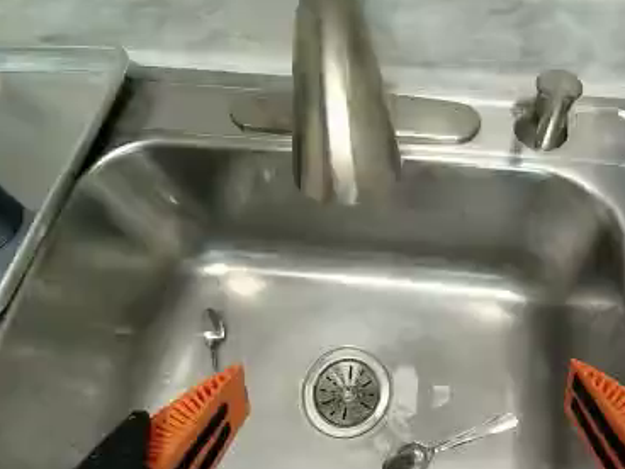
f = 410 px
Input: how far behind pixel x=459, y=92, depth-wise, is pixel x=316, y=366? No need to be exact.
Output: 10 cm.
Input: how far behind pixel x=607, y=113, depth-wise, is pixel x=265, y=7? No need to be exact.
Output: 7 cm.
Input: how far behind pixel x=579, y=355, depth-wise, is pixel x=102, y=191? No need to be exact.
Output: 13 cm.
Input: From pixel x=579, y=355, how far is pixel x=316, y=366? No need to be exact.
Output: 32 cm.
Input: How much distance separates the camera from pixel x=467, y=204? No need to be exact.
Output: 44 cm.
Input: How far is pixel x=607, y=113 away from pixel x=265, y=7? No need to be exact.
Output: 37 cm.
